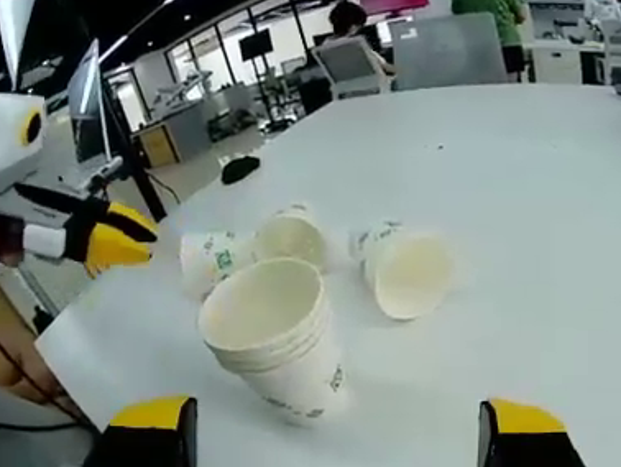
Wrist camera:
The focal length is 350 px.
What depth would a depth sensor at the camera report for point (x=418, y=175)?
19.4 inches.

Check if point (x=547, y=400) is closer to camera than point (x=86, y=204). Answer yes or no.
Yes.

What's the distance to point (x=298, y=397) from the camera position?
7.5 inches.

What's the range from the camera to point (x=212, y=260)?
13.9 inches.

